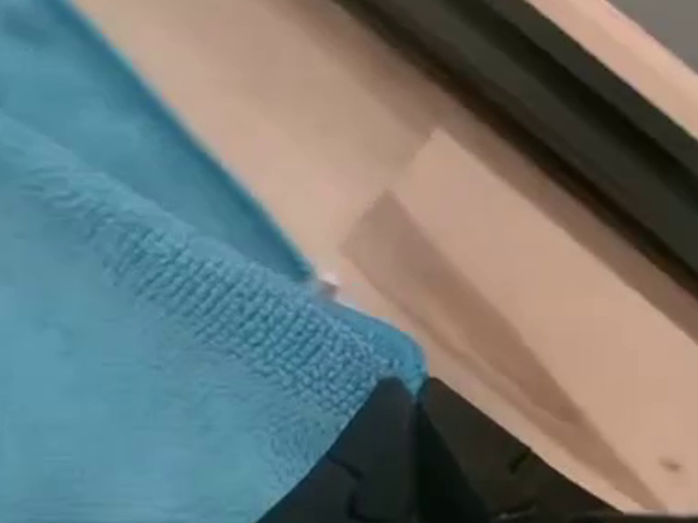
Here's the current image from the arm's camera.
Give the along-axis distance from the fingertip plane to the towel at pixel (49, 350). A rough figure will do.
Roughly 3 centimetres.
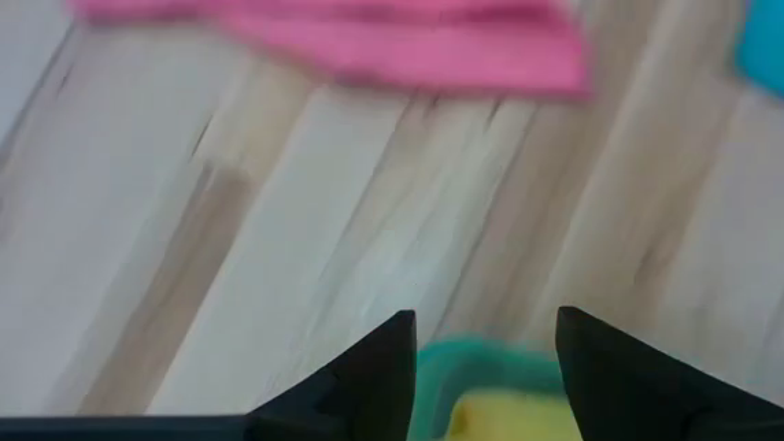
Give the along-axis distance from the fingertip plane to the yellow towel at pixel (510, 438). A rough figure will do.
Roughly 3 centimetres.
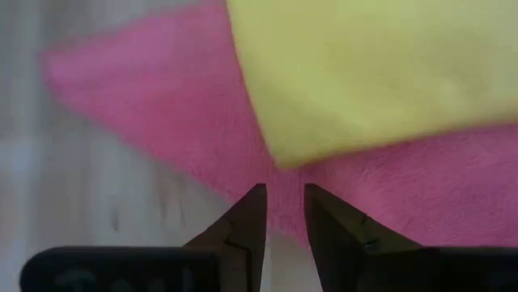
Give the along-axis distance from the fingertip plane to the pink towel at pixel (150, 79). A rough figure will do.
Roughly 5 centimetres.
